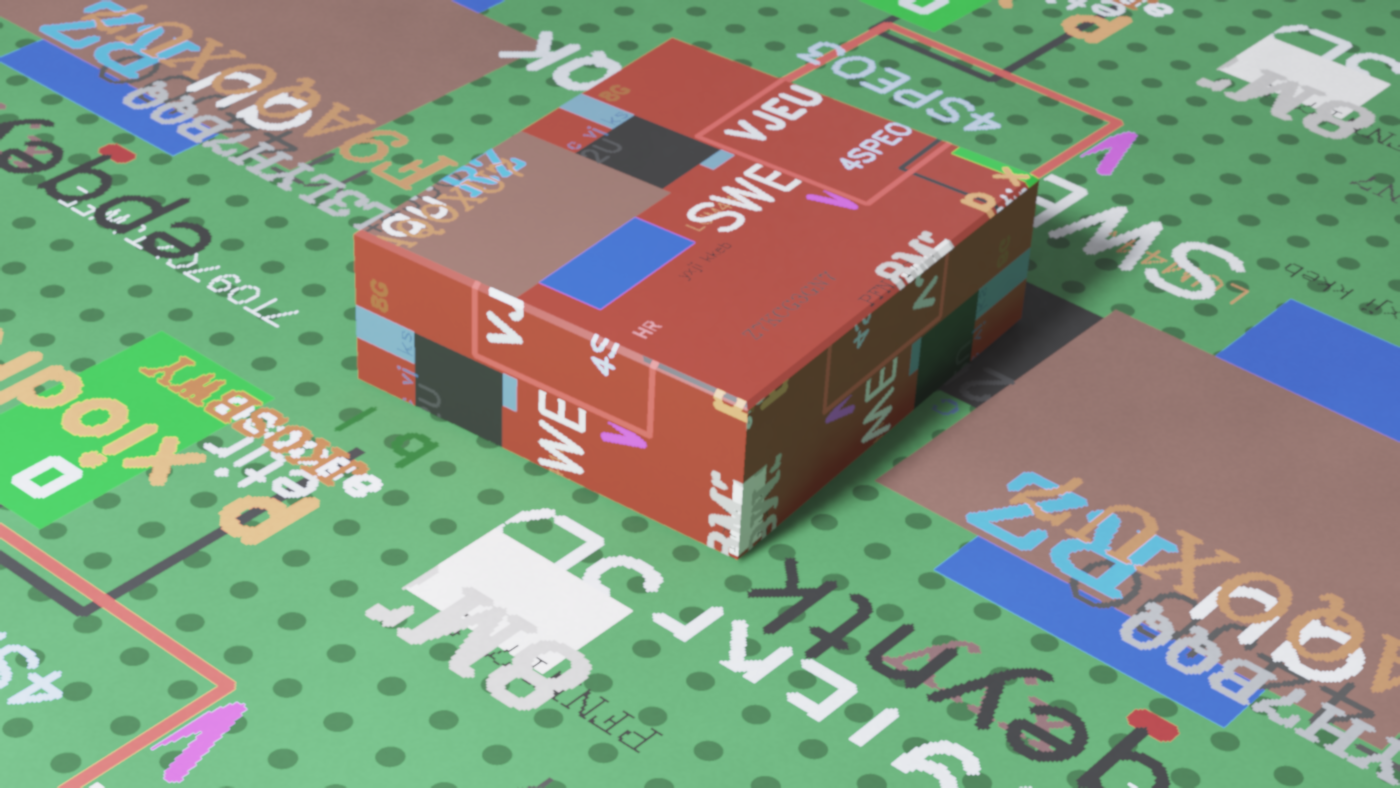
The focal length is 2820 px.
Q1. What's the minimum gripper opening that fits around the box? Roughly is fine. Write numbers in words.
A1. eight centimetres

